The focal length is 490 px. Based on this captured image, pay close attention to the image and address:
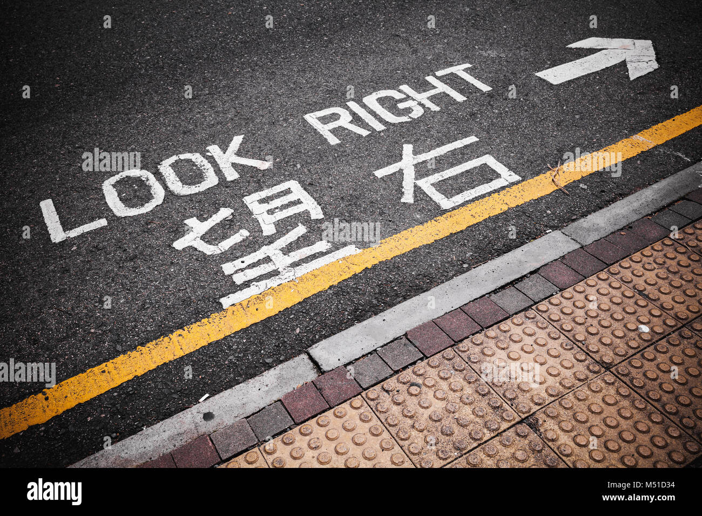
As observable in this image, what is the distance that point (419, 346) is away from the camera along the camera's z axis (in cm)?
263

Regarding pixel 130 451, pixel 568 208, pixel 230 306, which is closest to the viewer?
pixel 130 451

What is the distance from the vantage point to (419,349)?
2.61 metres

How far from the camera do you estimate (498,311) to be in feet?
9.14

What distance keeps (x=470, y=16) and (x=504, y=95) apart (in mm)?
1760

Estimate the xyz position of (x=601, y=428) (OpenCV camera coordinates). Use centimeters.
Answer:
(116, 79, 224)

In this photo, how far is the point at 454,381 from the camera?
2.46m

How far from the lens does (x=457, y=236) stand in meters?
3.29

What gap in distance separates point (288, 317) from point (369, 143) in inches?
72.0

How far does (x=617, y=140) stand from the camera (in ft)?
13.1

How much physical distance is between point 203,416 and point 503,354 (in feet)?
5.12

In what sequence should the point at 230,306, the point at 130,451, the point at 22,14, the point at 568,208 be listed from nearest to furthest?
1. the point at 130,451
2. the point at 230,306
3. the point at 568,208
4. the point at 22,14

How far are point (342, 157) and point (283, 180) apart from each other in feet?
1.77

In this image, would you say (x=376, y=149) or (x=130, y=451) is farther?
(x=376, y=149)

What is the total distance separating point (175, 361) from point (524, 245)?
2.26m

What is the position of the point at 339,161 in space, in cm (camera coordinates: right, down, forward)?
(-9, -77, 386)

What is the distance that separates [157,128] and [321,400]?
295 centimetres

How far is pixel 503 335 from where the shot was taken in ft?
8.72

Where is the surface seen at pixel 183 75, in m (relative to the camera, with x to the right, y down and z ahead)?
(-1.66, -1.81, 4.81)

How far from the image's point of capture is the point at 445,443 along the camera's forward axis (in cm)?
222

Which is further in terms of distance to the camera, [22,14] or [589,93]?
[22,14]

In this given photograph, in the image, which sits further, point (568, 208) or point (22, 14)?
point (22, 14)

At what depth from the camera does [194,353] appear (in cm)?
268
